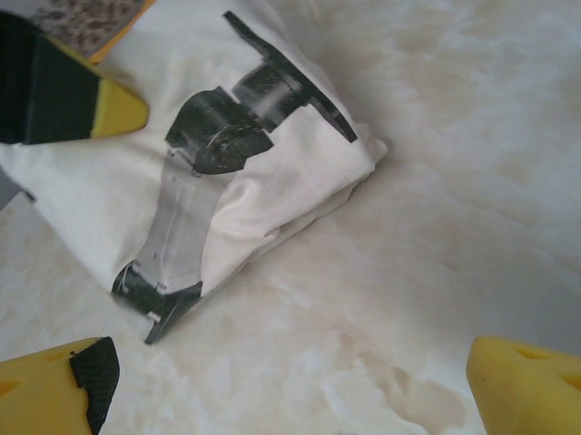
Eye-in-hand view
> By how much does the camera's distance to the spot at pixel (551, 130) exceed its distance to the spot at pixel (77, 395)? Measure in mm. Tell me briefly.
Around 140 millimeters deeper.
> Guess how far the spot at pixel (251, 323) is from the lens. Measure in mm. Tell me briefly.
245 millimeters from the camera.
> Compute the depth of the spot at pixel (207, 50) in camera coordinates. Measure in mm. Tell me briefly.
227 millimeters from the camera.
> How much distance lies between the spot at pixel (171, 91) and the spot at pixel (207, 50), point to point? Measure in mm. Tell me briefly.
Somewhere around 35 millimeters.
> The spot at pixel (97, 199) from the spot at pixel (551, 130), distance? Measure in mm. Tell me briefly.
About 288 millimeters, straight-line.
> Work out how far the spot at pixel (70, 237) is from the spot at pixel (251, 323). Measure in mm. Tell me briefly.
133 millimeters
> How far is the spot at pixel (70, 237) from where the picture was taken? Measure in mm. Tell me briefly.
234 millimeters or so.
